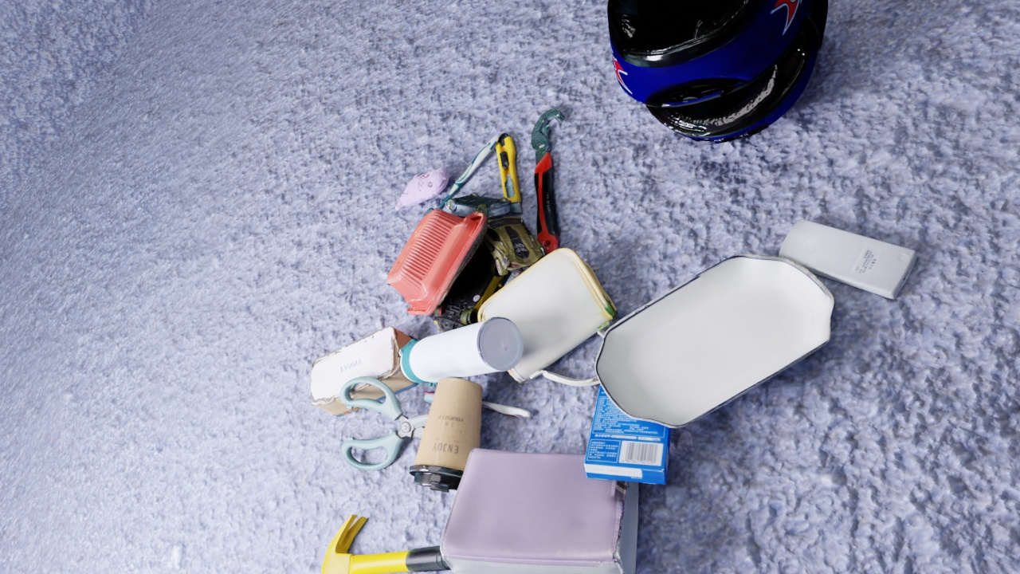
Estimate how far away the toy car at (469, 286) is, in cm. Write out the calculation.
Opposite edges: (491, 250), (439, 330)
Real size across the line of sight ≈ 14.1 cm
Size in pixels = √((491 − 439)² + (330 − 250)²) = 95 px
Focal length ≈ 730 px
Depth = focal length × real size / size in pixels = 730 × 14.1 / 95 = 108.3 cm
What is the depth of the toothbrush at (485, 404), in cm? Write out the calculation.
Opposite edges: (423, 396), (531, 413)
Real size across the line of sight ≈ 14.8 cm
Size in pixels = √((531 − 423)² + (413 − 396)²) = 109 px
Depth = focal length × real size / size in pixels = 730 × 14.8 / 109 = 99.1 cm
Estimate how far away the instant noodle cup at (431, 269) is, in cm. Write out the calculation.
Opposite edges: (476, 211), (409, 314)
Real size across the line of sight ≈ 18.0 cm
Size in pixels = √((476 − 409)² + (314 − 211)²) = 123 px
Depth = focal length × real size / size in pixels = 730 × 18.0 / 123 = 106.8 cm
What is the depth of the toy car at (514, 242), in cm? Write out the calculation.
Opposite edges: (502, 216), (523, 269)
Real size across the line of sight ≈ 8.1 cm
Size in pixels = √((523 − 502)² + (269 − 216)²) = 57 px
Depth = focal length × real size / size in pixels = 730 × 8.1 / 57 = 103.7 cm
